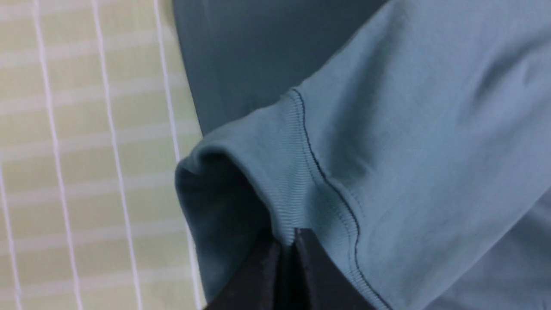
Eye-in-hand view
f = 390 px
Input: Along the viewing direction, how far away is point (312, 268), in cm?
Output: 9.0
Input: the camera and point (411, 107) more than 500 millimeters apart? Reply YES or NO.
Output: NO
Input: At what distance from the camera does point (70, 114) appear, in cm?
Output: 30.3
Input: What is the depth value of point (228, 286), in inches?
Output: 3.3
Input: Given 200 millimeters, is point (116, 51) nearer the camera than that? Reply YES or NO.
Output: NO
